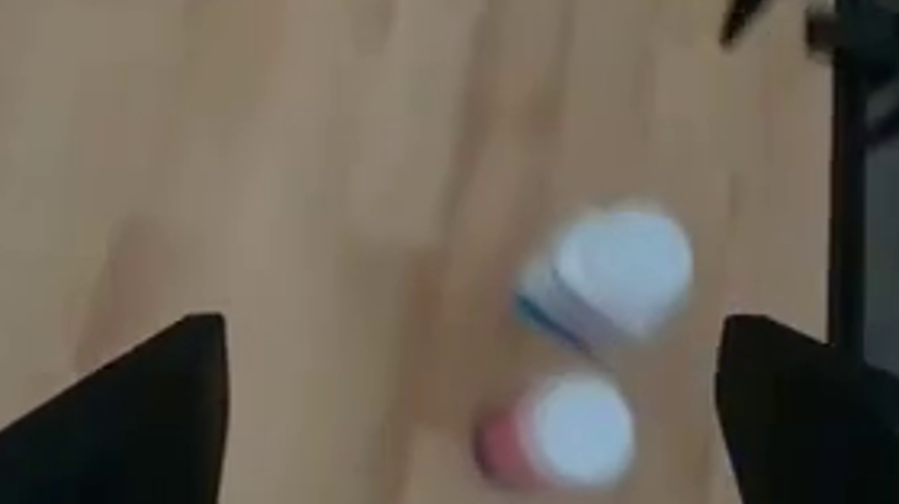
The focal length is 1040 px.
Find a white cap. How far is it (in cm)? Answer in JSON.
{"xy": [573, 418], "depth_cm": 38.1}
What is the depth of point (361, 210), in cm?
47.0
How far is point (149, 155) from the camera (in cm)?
45.3
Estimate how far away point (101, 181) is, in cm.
44.4
